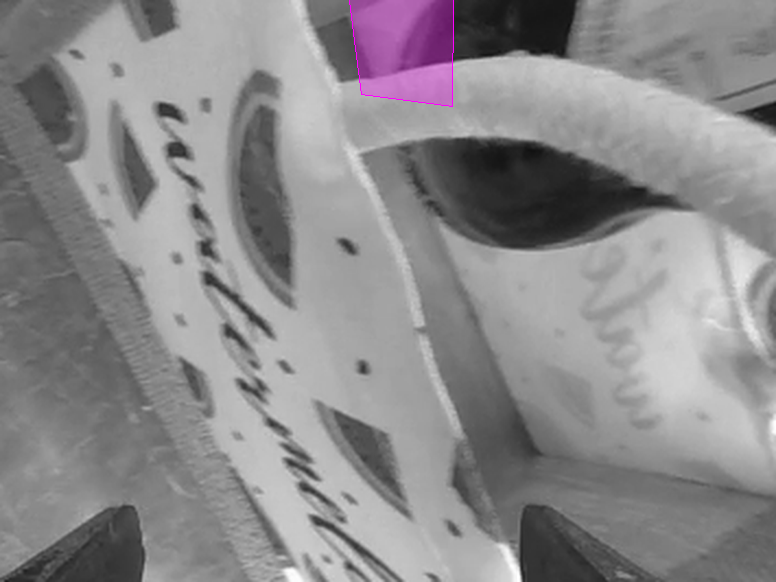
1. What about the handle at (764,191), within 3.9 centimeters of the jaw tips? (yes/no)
No
